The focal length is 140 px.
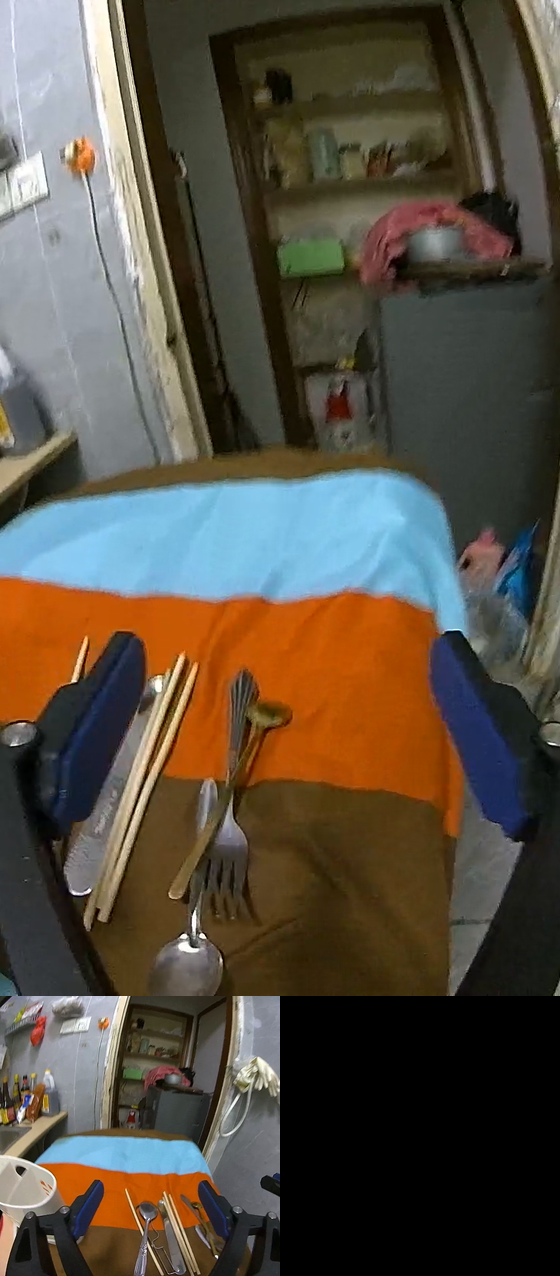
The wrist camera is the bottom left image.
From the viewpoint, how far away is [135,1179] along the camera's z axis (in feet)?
1.031

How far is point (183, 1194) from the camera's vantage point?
286 millimetres

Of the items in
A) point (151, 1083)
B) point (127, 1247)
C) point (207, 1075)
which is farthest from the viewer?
point (151, 1083)

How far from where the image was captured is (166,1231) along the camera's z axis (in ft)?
0.643

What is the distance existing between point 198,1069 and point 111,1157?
1.578 metres

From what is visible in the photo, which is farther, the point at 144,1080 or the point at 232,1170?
the point at 144,1080

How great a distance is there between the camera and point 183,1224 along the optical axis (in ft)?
0.697

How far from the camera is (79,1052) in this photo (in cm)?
57.1

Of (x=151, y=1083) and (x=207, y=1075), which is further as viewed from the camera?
(x=151, y=1083)

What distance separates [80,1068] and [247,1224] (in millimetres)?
798

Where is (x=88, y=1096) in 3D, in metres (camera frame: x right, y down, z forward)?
(-0.281, -0.217, 0.689)

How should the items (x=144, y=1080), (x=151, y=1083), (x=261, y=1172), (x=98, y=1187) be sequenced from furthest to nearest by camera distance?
1. (x=144, y=1080)
2. (x=151, y=1083)
3. (x=261, y=1172)
4. (x=98, y=1187)

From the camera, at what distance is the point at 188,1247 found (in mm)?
161

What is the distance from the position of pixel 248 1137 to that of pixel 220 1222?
2.716ft

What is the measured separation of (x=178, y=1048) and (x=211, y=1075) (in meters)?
0.924

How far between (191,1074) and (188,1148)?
146.5 cm

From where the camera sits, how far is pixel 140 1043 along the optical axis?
5.345 ft

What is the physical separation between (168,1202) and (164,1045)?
82.30 inches

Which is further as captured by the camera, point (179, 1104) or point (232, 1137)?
point (179, 1104)

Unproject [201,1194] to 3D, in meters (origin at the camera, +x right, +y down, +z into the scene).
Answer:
(0.049, 0.047, 0.095)

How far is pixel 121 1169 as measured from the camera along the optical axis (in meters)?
0.336

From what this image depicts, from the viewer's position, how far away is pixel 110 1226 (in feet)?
0.651

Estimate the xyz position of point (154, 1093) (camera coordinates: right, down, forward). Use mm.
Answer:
(131, -408, 1242)
